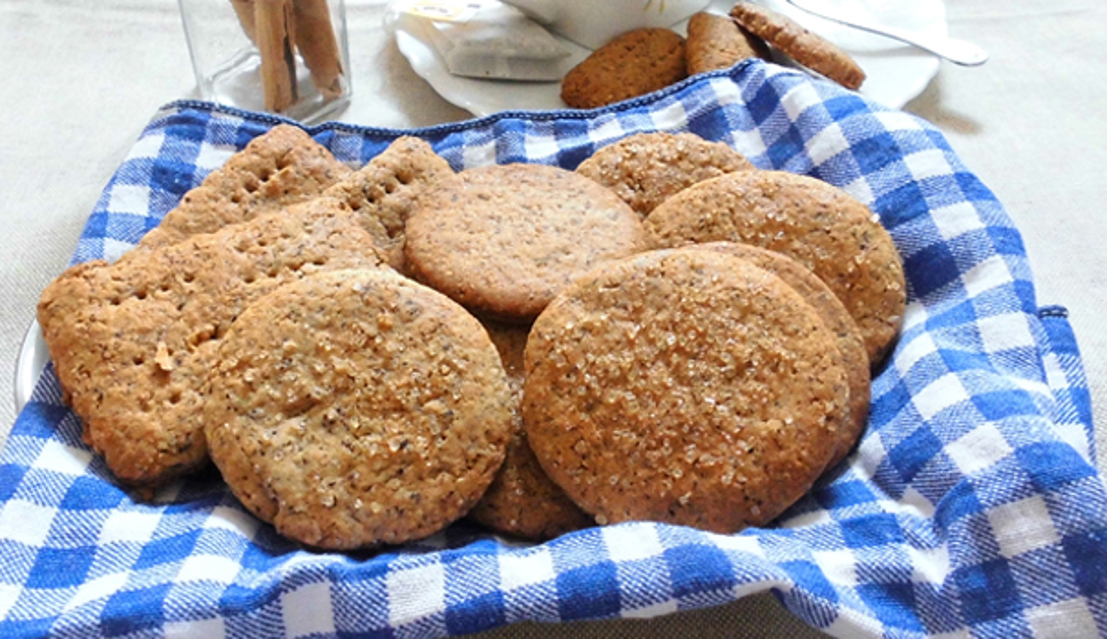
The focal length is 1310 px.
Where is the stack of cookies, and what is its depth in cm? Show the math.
Position in the image: (484, 338)
Edge pixels: (53, 353), (894, 331)
Size in the image = sqrt((894 - 53)**2 + (353 - 331)**2) = 841 px
Actual size ~ 19.2 cm
Depth = focal length * actual size / size in the image = 1310 * 19.2 / 841 = 29.9 cm
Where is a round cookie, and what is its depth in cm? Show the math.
Position in the image: (684, 391)
Edge pixels: (527, 377), (844, 402)
Size in the image = sqrt((844 - 527)**2 + (402 - 377)**2) = 318 px
Actual size ~ 7.1 cm
Depth = focal length * actual size / size in the image = 1310 * 7.1 / 318 = 29.2 cm
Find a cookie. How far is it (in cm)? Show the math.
Position in the image: (178, 327)
Edge pixels: (75, 411), (331, 199)
Size in the image = sqrt((331 - 75)**2 + (411 - 199)**2) = 332 px
Actual size ~ 7.7 cm
Depth = focal length * actual size / size in the image = 1310 * 7.7 / 332 = 30.4 cm
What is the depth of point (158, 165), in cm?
36.6
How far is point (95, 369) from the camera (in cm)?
29.8
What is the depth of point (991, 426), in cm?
28.1
